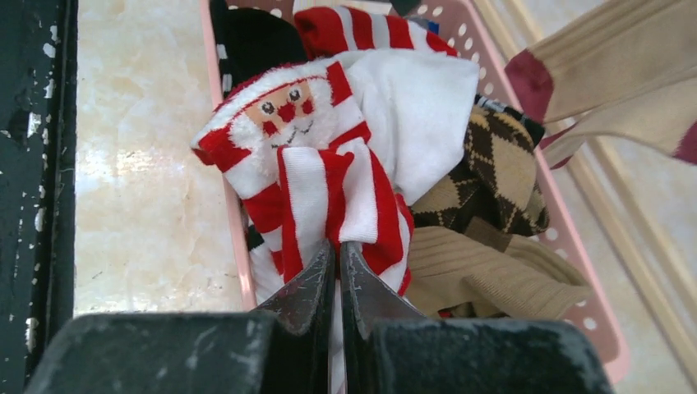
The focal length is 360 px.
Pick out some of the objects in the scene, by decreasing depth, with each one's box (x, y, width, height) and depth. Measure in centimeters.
1. pink plastic basket: [201, 0, 428, 383], 29.2 cm
2. black sock: [210, 0, 98, 97], 22.7 cm
3. brown argyle sock: [411, 106, 138, 130], 21.6 cm
4. tan ribbed sock: [406, 227, 186, 91], 20.1 cm

